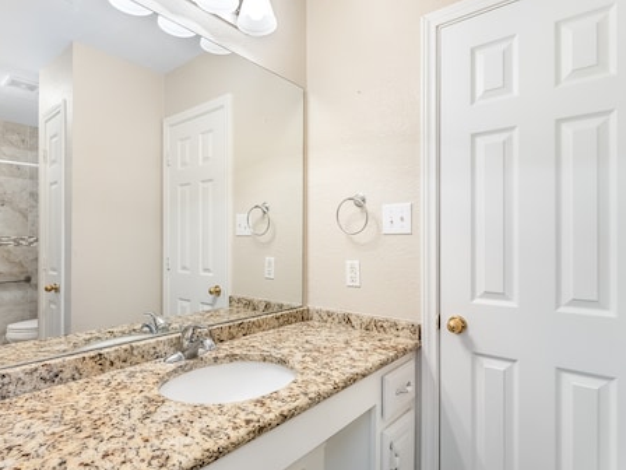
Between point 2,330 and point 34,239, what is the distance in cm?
24

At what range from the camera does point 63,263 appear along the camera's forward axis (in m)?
1.01

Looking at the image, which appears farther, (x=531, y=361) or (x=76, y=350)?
(x=531, y=361)

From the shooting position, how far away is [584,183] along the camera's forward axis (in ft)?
3.96

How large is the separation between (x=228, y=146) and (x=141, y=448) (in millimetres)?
1177

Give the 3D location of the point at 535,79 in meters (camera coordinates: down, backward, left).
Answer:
(-0.51, -1.28, -0.72)

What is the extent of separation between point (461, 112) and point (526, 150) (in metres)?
0.26

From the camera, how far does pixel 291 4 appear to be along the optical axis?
1.76 m

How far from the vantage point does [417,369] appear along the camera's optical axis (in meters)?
1.47

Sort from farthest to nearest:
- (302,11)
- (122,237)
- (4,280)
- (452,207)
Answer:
1. (302,11)
2. (452,207)
3. (122,237)
4. (4,280)

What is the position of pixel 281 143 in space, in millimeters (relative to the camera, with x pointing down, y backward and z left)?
(-440, -1770, 158)

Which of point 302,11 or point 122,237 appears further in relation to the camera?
point 302,11

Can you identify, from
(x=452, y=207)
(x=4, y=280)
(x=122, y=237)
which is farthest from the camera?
(x=452, y=207)

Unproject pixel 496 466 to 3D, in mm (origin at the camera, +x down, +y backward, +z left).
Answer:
(806, -1322, -634)

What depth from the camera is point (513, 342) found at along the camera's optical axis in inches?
51.3

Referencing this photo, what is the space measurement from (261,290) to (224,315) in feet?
0.79

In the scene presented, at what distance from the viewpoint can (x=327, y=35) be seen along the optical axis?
1765 mm

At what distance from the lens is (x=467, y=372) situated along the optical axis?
138 cm

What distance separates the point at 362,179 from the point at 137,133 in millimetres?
919

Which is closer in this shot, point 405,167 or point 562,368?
point 562,368

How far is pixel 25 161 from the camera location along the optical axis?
911mm

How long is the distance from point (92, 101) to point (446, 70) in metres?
1.24

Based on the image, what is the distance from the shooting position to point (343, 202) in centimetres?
169
